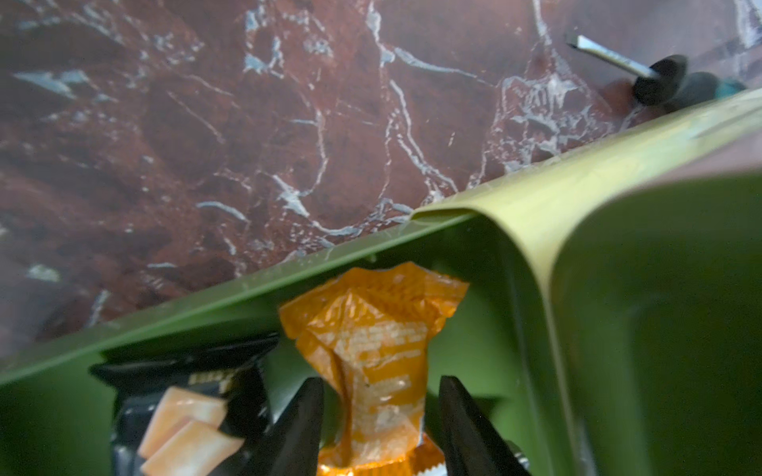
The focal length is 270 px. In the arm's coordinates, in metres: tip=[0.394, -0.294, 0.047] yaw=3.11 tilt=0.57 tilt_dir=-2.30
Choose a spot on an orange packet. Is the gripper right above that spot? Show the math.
Orange packet: pixel (363, 324)
Spot straight below the gripper: (380, 387)
Gap right in the image ~ -0.007 m
Gap up in the image ~ 0.023 m
Image right, in the arm's axes = (cos(yaw), sin(yaw)) = (cos(3.11), sin(3.11)) = (-1.000, 0.032)
Image up, in the arm's axes = (-sin(yaw), cos(yaw)) = (-0.032, -1.000)
Move = gap right * image right + gap up * image up = -0.007 * (-1.000, 0.032) + 0.023 * (-0.032, -1.000) = (0.006, -0.023) m
Goal = tip + move = (0.394, -0.294) + (0.006, -0.023) = (0.400, -0.317) m
Distance to move = sqrt(0.006**2 + (-0.023)**2) = 0.024 m
Lined up (within 0.02 m)? 0.024 >= 0.02, so no
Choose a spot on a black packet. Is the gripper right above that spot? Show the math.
Black packet: pixel (218, 371)
Spot straight below the gripper: (380, 387)
Gap right in the image ~ -0.051 m
Gap up in the image ~ 0.010 m
Image right, in the arm's axes = (cos(yaw), sin(yaw)) = (cos(3.11), sin(3.11)) = (-1.000, 0.032)
Image up, in the arm's axes = (-sin(yaw), cos(yaw)) = (-0.032, -1.000)
Move = gap right * image right + gap up * image up = -0.051 * (-1.000, 0.032) + 0.010 * (-0.032, -1.000) = (0.051, -0.012) m
Goal = tip + move = (0.394, -0.294) + (0.051, -0.012) = (0.445, -0.306) m
Distance to move = sqrt(0.051**2 + (-0.012)**2) = 0.052 m
Lined up (within 0.02 m)? 0.052 >= 0.02, so no
